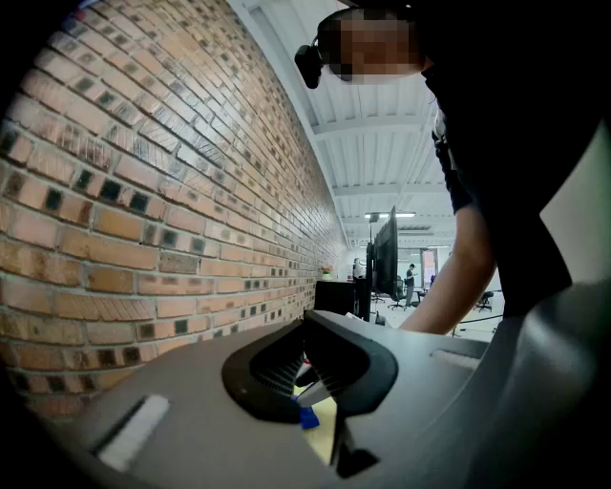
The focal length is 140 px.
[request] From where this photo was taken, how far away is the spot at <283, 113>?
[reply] 67.9 centimetres.
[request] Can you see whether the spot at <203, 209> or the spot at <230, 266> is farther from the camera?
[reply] The spot at <230, 266>.
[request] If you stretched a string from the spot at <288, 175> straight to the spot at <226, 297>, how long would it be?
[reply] 72.0 centimetres.
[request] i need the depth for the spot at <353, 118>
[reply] 115.0 centimetres.
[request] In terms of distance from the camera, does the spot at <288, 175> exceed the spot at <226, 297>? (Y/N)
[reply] Y.
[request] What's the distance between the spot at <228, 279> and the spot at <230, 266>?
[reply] 4.4 centimetres.
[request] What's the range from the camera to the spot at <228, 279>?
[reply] 45.9 centimetres.
